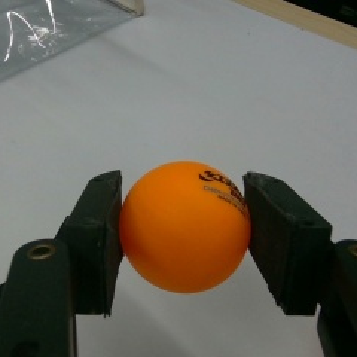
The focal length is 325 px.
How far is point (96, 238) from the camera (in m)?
0.070
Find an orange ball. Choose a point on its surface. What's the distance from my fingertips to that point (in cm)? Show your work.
Where the fingertips would meet: at (182, 196), depth ≈ 11.2 cm
Orange ball: at (185, 225), depth ≈ 8.1 cm
Forward = object depth − fingertip depth = 8.1 − 11.2 = -3.1 cm
Right of the fingertips ≈ -0.2 cm
Down from the fingertips ≈ 0.5 cm
Straight-line distance = √(forward² + right² + down²) = √((-3.1)² + (-0.2)² + 0.5²) = 3.1 cm
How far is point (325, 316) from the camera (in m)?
0.069
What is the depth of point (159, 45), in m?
0.308
